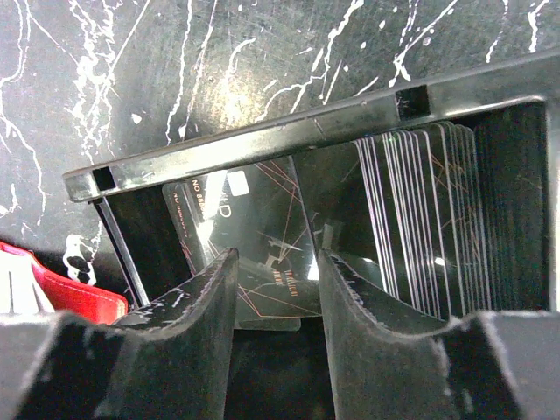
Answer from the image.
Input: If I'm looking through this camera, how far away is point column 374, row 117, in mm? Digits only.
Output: 80
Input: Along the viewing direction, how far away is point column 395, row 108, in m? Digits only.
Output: 0.078
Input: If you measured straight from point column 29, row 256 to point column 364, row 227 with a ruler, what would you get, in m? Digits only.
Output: 0.220
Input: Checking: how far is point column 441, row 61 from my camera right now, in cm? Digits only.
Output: 14.1
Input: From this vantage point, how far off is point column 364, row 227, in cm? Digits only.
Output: 14.6
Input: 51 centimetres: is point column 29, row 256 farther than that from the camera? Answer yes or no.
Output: No.
